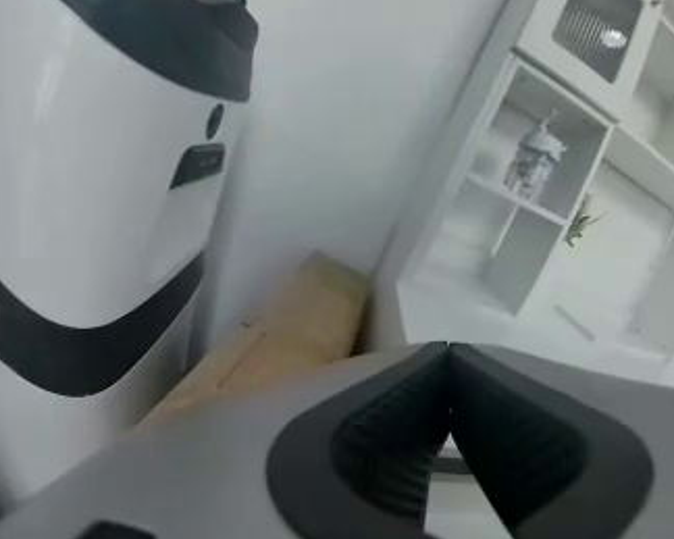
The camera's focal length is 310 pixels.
Prompt: Quick one: depth of the surface at (352, 113)?
Response: 721 millimeters

Prompt: Please determine how far apart the surface at (564, 67) and the surface at (460, 215) are.
Response: 461 millimeters

Prompt: camera to the surface at (564, 67) distance pls
Response: 399 millimeters

Prompt: I need to know if the surface at (460, 215) is closer than 2000 millimeters to the camera.
Response: yes

Prompt: The surface at (392, 109) — depth?
Response: 704 millimeters

Prompt: Where along the depth axis is the surface at (558, 11), counting from the camera?
Response: 357 millimeters

Prompt: Compute the depth of the surface at (516, 32) in camera coordinates.
Response: 413 millimeters

